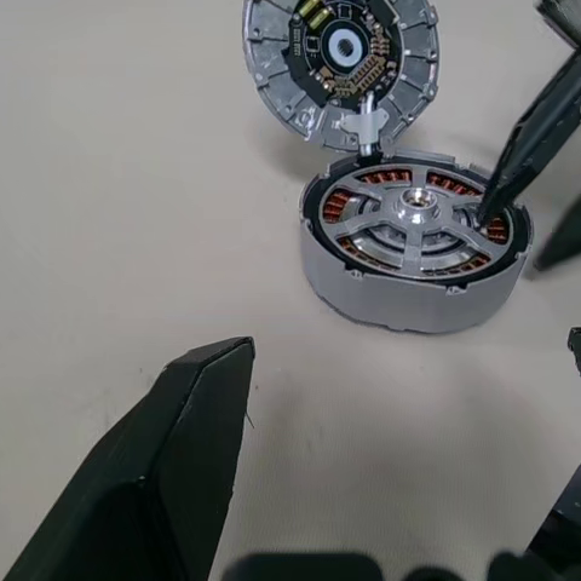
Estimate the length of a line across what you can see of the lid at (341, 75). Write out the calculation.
True size ≈ 7.5 cm
Edges: (253, 75), (437, 75)
Size in the image = 437 − 253 = 184 px
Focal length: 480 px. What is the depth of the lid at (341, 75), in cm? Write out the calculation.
Distance = focal length × true size ÷ size in the image = 480 × 7.5 ÷ 184 = 19.6 cm
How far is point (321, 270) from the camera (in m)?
0.171
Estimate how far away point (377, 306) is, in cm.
16.8
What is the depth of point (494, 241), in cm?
17.7
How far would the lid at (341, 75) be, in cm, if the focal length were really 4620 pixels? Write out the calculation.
Distance = focal length × true size ÷ size in the image = 4620 × 7.5 ÷ 184 = 188.3 cm
